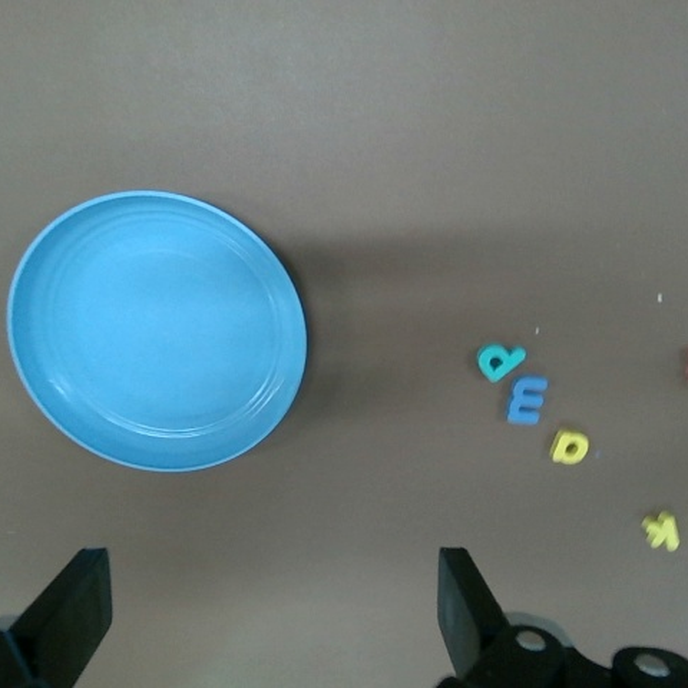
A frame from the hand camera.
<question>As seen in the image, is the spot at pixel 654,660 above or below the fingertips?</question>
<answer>below</answer>
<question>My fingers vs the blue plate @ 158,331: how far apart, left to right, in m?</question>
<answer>left: 0.097 m</answer>
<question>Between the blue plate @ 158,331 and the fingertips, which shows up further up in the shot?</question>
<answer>the blue plate @ 158,331</answer>
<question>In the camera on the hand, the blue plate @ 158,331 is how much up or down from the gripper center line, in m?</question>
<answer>up: 0.055 m</answer>
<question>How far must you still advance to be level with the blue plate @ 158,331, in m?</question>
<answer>approximately 0.230 m</answer>
